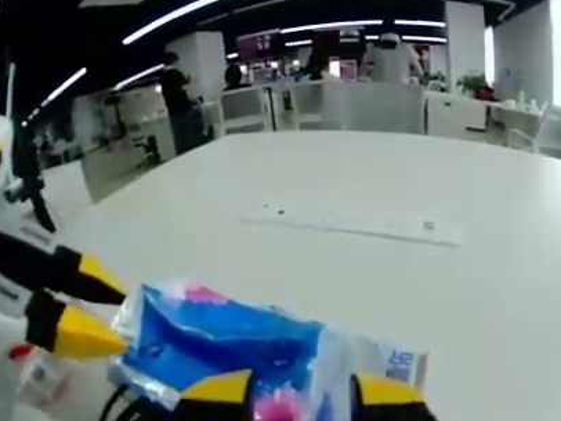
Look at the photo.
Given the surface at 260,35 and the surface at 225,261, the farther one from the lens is the surface at 260,35.
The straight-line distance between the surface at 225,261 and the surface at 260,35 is 11.7 ft.
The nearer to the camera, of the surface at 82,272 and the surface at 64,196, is the surface at 82,272.
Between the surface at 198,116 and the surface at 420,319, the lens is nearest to the surface at 420,319.
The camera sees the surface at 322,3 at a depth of 14.2 ft.
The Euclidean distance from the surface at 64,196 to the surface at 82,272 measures 6.3 ft.
